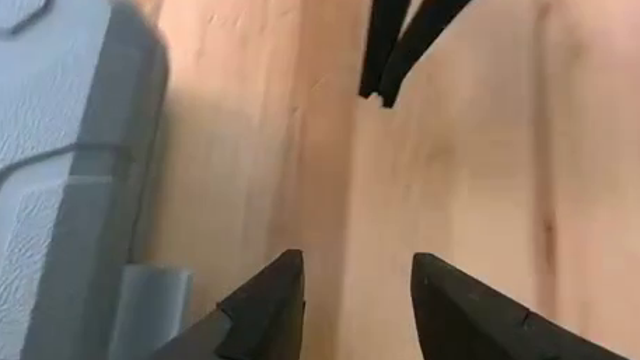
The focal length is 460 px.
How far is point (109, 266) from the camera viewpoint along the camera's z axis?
12.0cm

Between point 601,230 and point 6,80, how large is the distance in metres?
0.219

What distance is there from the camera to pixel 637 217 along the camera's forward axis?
0.639 ft

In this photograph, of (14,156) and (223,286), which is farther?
(223,286)

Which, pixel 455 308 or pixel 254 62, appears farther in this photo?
pixel 254 62

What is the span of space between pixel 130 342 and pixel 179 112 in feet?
0.303

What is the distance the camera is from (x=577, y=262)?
0.605ft

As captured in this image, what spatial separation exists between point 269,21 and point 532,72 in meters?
0.122

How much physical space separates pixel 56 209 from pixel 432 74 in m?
0.157

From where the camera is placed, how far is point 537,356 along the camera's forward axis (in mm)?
60

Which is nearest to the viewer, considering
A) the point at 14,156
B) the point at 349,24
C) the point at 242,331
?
the point at 242,331

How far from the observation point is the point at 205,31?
0.637 ft

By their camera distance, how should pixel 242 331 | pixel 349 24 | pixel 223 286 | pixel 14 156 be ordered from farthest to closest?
pixel 349 24 > pixel 223 286 > pixel 14 156 > pixel 242 331

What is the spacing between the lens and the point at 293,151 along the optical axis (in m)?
0.183

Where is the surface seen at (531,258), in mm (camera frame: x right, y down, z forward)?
(85, 32, 183)

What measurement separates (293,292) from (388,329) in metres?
0.093

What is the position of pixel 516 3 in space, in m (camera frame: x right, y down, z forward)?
(0.095, -0.085, 0.222)

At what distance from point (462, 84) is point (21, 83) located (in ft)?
0.546

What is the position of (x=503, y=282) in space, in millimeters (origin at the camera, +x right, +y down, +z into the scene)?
(72, 40, 178)

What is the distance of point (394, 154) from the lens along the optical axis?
0.189 meters

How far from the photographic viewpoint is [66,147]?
0.114 meters

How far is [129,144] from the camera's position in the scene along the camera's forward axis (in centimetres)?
12.8
